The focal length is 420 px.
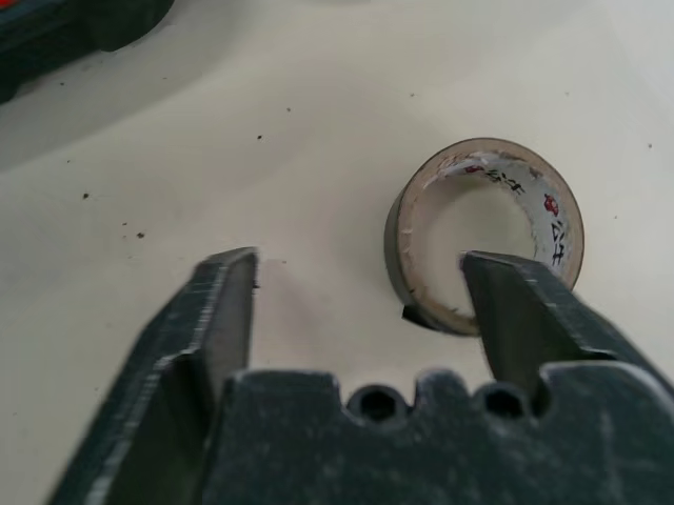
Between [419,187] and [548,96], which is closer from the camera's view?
[419,187]

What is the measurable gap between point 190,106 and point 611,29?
141 millimetres

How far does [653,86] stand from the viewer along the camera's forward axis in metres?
0.138

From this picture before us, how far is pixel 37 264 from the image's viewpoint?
113 mm

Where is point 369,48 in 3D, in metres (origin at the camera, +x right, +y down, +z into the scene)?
(0.011, -0.064, 0.132)

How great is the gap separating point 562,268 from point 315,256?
69 mm

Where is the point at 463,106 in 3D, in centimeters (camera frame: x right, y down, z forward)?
(4.0, -4.5, 13.2)

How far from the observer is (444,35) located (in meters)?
0.135

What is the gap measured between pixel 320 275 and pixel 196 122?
5.9cm

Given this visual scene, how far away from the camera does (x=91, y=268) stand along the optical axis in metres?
0.114

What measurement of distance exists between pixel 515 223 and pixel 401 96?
5.2 centimetres

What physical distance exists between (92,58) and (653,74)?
18.0 cm

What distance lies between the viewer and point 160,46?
12.7cm

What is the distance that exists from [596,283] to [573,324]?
0.231 ft

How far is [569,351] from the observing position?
0.066 metres

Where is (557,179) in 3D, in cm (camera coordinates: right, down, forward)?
(6.1, -1.9, 11.4)

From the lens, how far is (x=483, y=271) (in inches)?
4.02

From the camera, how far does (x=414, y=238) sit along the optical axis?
114 mm

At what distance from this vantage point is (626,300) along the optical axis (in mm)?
124
